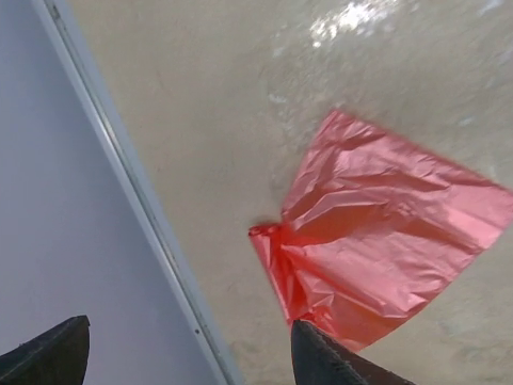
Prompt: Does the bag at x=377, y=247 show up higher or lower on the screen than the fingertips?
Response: In the shot, the bag at x=377, y=247 appears higher than the fingertips.

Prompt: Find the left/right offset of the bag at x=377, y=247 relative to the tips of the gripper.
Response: 10.8 centimetres right or so.

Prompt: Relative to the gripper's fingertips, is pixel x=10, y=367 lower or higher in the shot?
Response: In the shot, pixel x=10, y=367 appears lower than the gripper's fingertips.

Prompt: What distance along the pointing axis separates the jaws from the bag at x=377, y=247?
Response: About 8.8 centimetres.

